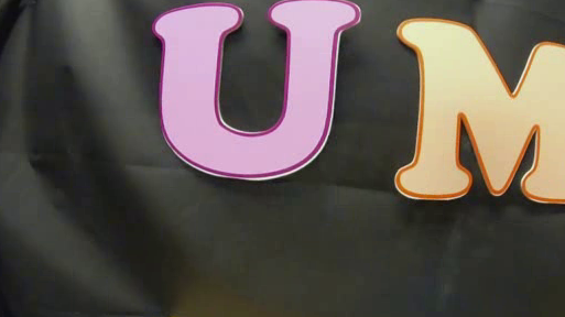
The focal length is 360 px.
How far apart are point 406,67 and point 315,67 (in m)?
0.128

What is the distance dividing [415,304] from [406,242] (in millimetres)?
125

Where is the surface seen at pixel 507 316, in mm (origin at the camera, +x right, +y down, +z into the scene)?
(374, 286, 441)

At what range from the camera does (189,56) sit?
0.518 metres

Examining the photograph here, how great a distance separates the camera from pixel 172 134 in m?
0.532

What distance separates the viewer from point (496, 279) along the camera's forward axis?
44.2 cm

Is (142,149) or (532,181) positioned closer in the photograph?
(532,181)

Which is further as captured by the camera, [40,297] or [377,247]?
[40,297]

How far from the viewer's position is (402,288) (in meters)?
0.484

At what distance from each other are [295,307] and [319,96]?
1.248ft

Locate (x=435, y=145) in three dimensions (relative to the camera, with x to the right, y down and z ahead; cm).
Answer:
(20.9, -2.4, 45.2)

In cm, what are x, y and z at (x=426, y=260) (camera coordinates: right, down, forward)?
(21.5, 16.7, 47.0)

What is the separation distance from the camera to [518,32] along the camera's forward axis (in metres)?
0.428

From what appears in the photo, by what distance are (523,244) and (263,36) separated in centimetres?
52.9

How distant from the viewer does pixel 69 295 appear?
55.8cm

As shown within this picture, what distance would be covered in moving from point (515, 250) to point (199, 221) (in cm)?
49.9

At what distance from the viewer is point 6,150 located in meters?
0.561

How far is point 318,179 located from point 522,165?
0.990ft

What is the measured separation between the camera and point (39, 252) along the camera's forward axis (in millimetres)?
554

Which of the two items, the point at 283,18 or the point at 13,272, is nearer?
the point at 283,18

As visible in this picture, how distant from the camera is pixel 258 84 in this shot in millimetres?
504
